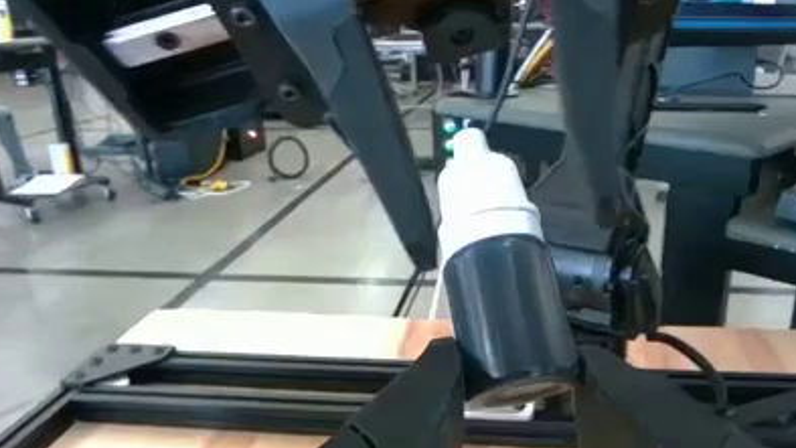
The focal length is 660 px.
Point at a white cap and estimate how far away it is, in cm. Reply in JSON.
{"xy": [487, 209], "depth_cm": 10.8}
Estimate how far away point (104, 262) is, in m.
3.08
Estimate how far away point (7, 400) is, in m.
2.02
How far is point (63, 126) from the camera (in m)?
3.91
